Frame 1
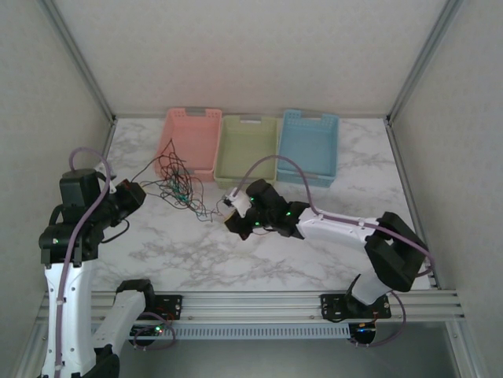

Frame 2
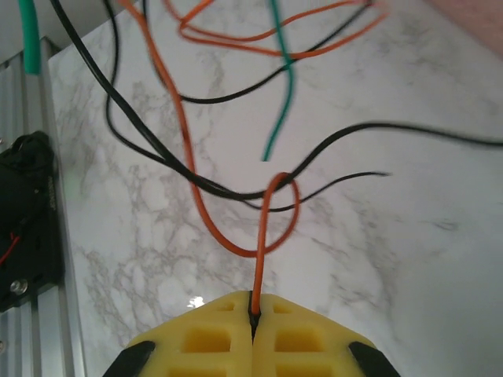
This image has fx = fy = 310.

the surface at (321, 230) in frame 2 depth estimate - 22.0 centimetres
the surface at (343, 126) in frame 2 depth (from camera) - 24.9 centimetres
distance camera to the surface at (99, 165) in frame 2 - 32.0 centimetres
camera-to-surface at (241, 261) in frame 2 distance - 22.9 centimetres
